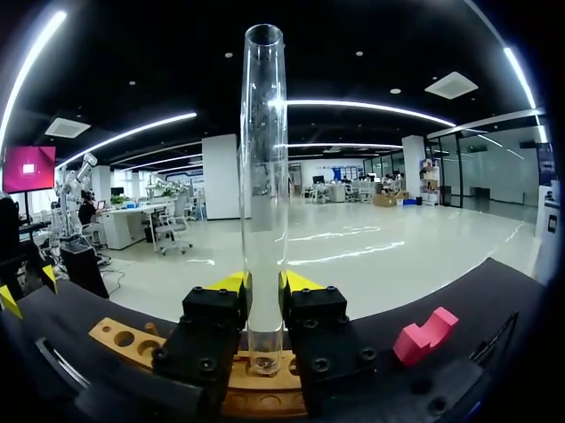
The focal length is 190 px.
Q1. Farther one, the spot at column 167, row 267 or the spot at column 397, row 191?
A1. the spot at column 397, row 191

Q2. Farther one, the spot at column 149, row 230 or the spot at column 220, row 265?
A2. the spot at column 149, row 230

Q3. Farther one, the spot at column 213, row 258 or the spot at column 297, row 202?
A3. the spot at column 297, row 202

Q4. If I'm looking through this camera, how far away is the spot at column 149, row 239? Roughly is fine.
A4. 3.0 metres

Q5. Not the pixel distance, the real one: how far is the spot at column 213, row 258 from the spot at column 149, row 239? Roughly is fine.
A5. 1.7 metres

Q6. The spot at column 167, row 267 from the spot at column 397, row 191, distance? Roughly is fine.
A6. 6.5 metres

